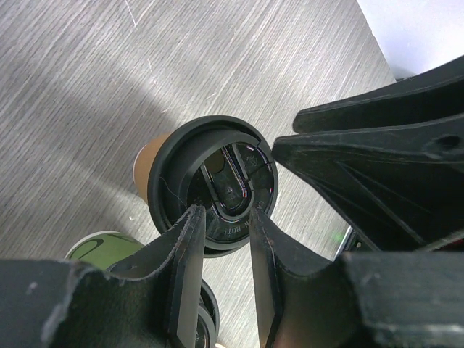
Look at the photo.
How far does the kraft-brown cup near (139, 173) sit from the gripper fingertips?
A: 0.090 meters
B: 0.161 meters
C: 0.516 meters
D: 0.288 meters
A: 0.090 meters

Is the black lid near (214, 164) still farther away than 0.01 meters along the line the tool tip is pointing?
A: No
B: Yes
B: Yes

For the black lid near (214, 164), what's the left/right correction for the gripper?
0.006 meters to the left.

